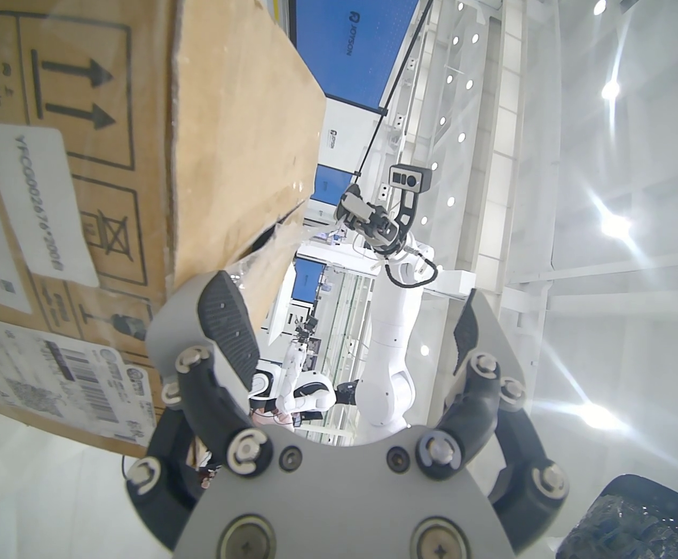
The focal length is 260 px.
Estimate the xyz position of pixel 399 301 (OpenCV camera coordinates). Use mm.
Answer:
(120, 43, 506)

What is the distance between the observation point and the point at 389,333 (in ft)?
1.736

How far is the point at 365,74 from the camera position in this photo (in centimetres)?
245.4

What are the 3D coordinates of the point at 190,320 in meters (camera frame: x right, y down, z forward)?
(-0.048, 0.013, 0.083)

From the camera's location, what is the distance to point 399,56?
7.385 ft

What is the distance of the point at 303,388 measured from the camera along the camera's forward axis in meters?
1.777

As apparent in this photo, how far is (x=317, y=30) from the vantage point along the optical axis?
83.95 inches

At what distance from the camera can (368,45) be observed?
7.058ft

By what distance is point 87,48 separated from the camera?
6.8 cm

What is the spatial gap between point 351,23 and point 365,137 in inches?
53.82

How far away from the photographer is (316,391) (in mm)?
1772

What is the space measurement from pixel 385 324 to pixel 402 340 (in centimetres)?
5.2

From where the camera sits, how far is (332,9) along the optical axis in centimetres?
193.1

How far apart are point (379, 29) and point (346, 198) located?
258.5 cm

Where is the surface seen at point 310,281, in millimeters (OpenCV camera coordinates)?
(-884, 74, 8076)
